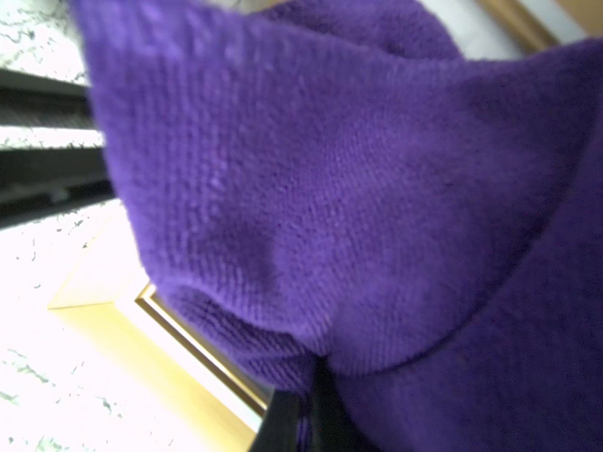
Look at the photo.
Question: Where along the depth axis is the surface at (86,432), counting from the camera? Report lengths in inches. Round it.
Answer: Approximately 5in.

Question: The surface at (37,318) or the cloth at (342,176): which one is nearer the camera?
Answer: The cloth at (342,176).

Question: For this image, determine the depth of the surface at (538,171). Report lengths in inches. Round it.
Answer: Approximately 2in.

